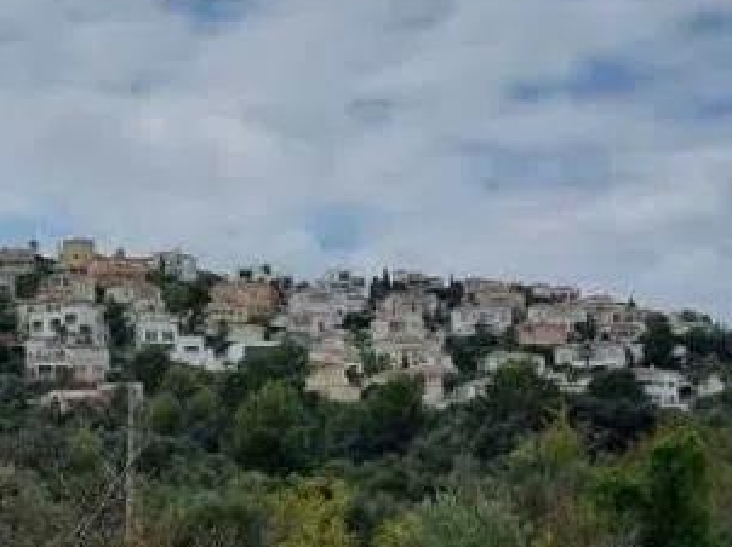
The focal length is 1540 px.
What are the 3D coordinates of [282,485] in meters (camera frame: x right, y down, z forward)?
(-1.37, 3.48, 25.15)

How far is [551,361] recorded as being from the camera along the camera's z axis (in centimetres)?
7456

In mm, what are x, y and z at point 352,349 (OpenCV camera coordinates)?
(-696, 3970, 79818)

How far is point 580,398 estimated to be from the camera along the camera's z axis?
146 ft

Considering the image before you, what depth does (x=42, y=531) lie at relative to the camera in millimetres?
5566

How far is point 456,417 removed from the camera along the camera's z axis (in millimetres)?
43452

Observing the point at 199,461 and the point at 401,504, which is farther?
the point at 199,461

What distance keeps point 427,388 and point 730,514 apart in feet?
126

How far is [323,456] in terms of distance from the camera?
3772 cm

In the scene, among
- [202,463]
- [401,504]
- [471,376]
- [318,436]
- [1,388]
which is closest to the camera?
[401,504]

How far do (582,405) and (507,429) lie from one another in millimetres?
3385

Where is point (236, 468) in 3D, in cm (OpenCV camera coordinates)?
(-274, 412, 3233)

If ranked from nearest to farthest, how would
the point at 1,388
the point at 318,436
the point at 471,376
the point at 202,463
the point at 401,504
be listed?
the point at 401,504, the point at 202,463, the point at 318,436, the point at 1,388, the point at 471,376

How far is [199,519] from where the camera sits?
17952 mm

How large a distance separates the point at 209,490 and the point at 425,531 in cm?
1626

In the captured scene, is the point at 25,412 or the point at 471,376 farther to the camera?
the point at 471,376

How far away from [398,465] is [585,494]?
13.6 meters

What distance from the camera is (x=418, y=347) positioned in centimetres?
7925

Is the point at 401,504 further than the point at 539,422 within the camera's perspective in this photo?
No

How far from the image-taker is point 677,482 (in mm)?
17428

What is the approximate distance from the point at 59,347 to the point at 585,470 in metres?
43.9

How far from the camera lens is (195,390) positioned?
44.3m

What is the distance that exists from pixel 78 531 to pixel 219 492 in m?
18.4
